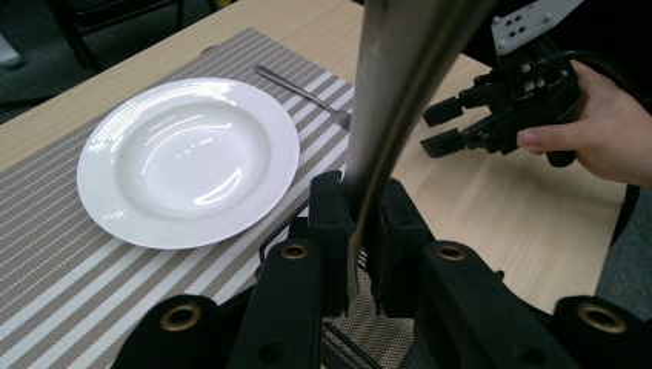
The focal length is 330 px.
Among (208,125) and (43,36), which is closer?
(208,125)

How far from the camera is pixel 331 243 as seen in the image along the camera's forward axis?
7.8cm

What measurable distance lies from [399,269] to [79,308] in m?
0.308

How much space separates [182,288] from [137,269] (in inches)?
1.79

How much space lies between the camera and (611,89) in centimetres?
28.3

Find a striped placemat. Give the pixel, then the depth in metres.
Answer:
[69,260], 0.296 metres

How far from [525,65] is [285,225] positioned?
0.251 meters

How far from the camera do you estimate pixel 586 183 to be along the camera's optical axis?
38.1 cm

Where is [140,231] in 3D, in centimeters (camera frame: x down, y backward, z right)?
(4.1, -28.2, -15.6)

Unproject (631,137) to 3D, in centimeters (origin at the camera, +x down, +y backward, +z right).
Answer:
(-3.8, -27.3, 25.3)

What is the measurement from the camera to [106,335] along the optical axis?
0.874 feet

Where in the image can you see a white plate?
(188,162)

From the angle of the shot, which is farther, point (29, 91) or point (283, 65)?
point (29, 91)

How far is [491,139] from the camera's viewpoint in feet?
0.976

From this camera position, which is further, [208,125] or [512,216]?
[208,125]

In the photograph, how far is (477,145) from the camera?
31.4 cm

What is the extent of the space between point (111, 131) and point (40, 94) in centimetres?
126.0

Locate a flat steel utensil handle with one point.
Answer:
(400, 99)

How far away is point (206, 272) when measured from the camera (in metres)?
0.299

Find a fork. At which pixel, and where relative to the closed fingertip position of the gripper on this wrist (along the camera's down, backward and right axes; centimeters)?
[303, 94], offset (-12.1, -31.3, -3.7)

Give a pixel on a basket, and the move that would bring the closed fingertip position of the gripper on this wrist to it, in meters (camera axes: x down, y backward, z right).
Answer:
(343, 346), offset (0.126, -0.158, 0.005)

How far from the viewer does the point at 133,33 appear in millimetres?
1430
